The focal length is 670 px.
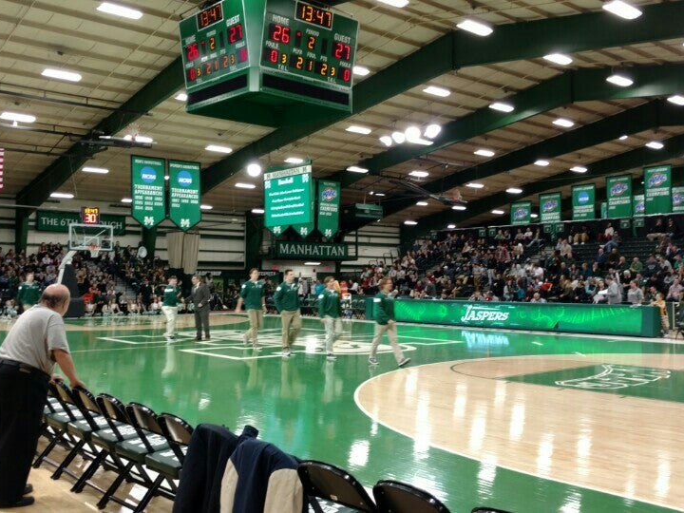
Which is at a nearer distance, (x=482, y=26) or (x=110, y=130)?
(x=482, y=26)

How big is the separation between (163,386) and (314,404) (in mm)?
2641

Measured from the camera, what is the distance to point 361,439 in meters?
6.89

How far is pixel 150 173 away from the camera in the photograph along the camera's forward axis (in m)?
21.1

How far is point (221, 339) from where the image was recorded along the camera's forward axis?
1788cm

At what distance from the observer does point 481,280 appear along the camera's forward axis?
28780mm

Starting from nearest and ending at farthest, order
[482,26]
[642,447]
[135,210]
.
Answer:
[642,447]
[482,26]
[135,210]

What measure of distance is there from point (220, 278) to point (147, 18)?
23.7 metres

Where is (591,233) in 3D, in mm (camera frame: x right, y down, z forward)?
(11374, -1061, 30724)

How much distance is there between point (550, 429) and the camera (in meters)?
7.39

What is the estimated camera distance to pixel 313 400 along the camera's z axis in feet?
30.0

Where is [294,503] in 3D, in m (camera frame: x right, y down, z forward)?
(-0.22, 1.13, 3.06)

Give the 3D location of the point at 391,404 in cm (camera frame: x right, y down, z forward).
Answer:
(66, 195, 887)

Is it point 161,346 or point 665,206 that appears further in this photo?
point 665,206

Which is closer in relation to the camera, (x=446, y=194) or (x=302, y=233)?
(x=302, y=233)

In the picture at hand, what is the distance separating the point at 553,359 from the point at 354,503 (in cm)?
1207

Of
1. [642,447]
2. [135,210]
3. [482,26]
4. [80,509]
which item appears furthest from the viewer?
[135,210]

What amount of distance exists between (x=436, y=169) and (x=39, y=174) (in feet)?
59.6

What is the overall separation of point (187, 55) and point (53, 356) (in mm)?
6693

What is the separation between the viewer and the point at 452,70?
712 inches

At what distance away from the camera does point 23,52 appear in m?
17.2

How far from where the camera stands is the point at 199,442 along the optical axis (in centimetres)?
356

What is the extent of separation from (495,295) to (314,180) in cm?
861
